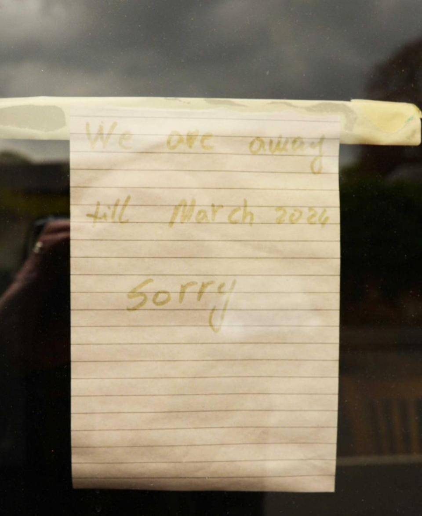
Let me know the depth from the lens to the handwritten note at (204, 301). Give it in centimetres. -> 40.7 cm
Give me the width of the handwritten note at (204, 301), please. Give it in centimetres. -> 14.1 cm
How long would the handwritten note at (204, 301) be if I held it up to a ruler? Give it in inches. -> 7.9 in
